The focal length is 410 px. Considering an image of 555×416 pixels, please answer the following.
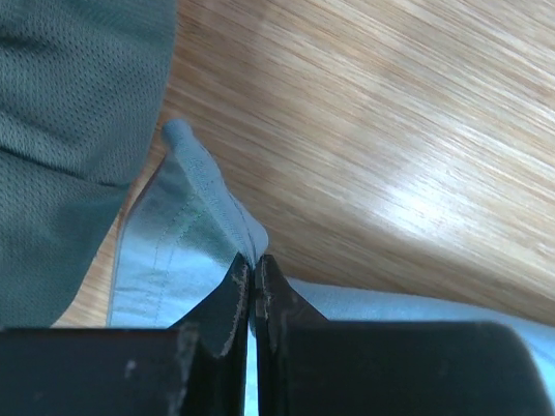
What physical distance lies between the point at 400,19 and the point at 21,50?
0.390 feet

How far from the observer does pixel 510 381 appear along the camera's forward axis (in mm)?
32

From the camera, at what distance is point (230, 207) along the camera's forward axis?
15.0 cm

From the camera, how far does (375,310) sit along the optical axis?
0.187 m

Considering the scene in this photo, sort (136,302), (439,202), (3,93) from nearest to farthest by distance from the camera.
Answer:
(3,93) < (439,202) < (136,302)

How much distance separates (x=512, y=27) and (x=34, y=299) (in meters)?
0.172

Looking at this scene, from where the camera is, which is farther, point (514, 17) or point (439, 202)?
point (439, 202)

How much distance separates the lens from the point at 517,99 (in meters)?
0.151

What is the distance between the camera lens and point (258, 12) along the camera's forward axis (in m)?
0.145

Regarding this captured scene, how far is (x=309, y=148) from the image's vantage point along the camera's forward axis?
165mm

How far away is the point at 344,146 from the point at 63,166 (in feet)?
0.345

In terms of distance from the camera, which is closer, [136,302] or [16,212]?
[16,212]

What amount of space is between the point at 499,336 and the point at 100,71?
99 millimetres

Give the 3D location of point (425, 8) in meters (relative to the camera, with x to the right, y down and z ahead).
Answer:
(0.051, -0.069, 0.141)

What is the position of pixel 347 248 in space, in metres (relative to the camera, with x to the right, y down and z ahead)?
(0.031, 0.018, 0.182)

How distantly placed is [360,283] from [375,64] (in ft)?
0.313

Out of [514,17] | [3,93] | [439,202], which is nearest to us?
[3,93]

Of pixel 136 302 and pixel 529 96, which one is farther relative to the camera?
pixel 136 302

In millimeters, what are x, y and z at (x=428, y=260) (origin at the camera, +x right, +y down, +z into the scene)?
(66, 23, 181)

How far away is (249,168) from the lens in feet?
0.557

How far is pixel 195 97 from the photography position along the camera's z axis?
6.27 inches

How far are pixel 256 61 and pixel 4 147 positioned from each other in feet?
0.309

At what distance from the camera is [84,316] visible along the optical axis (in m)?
0.210
